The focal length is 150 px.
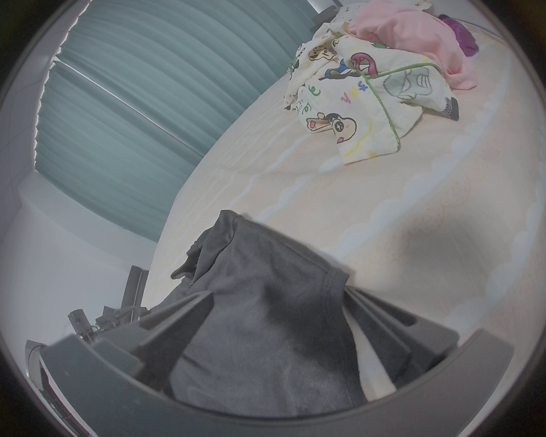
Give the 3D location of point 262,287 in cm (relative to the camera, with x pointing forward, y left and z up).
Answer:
(10.9, 0.8, -5.4)

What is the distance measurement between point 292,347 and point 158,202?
2051 mm

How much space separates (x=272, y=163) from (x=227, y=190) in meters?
0.119

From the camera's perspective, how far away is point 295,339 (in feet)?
0.249

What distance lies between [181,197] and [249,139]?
0.693 metres

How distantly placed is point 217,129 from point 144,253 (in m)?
1.980

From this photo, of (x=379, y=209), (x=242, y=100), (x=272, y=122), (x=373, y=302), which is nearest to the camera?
(x=373, y=302)

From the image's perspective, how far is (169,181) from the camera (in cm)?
138.9

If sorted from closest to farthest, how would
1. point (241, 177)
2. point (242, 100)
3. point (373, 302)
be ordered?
1. point (373, 302)
2. point (241, 177)
3. point (242, 100)

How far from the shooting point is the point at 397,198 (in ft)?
0.257

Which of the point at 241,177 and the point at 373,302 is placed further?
the point at 241,177

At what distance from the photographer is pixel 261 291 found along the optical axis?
10.8 cm

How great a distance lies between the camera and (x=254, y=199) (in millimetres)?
194

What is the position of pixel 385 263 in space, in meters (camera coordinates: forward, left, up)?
(0.070, -0.065, -0.026)

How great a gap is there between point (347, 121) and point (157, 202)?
2.054 meters

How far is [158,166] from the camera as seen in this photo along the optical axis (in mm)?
1237

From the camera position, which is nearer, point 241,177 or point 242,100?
point 241,177

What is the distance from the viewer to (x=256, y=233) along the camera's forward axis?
14.2 centimetres

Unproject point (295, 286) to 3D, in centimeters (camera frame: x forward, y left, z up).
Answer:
(9.6, -1.6, -4.7)

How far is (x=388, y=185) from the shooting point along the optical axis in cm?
8.6

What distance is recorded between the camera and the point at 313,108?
0.153 meters

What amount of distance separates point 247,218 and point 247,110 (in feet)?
2.823

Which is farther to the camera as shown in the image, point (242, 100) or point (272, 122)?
point (242, 100)
